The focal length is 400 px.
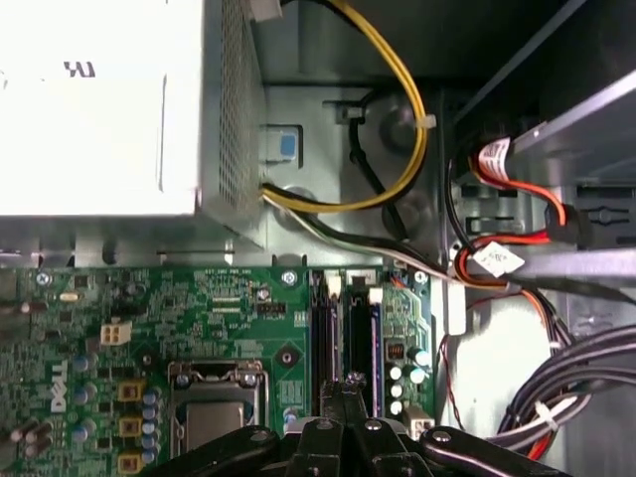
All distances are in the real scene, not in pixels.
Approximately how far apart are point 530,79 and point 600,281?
8.6 centimetres

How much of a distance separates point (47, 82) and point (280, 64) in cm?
15.3

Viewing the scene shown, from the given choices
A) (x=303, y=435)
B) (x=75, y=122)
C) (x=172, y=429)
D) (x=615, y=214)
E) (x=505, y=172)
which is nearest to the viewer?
(x=75, y=122)

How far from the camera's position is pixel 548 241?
15.7 cm

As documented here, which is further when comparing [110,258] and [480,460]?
[110,258]

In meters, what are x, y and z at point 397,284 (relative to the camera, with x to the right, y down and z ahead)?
(0.043, 0.021, 0.208)

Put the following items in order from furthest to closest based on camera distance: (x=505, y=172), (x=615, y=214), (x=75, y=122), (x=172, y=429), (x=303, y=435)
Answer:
(x=615, y=214) > (x=172, y=429) > (x=505, y=172) > (x=303, y=435) > (x=75, y=122)

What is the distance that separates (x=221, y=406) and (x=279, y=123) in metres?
0.16

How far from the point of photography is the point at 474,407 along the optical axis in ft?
0.76

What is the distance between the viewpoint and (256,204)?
0.607 feet

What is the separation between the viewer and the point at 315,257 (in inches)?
9.01

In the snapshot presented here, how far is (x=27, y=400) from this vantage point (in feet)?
0.68

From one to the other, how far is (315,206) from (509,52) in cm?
12.3

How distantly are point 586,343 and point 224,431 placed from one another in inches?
6.99

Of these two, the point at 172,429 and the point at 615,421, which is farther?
the point at 615,421

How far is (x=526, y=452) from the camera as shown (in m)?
0.17

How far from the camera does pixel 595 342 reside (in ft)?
0.54

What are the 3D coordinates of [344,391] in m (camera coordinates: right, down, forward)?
(0.010, 0.052, 0.140)

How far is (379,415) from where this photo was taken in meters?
0.20

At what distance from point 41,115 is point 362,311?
166 mm

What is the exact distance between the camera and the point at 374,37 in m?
0.15

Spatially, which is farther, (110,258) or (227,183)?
(110,258)

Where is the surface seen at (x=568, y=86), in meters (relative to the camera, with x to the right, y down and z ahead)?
(0.086, -0.054, 0.133)
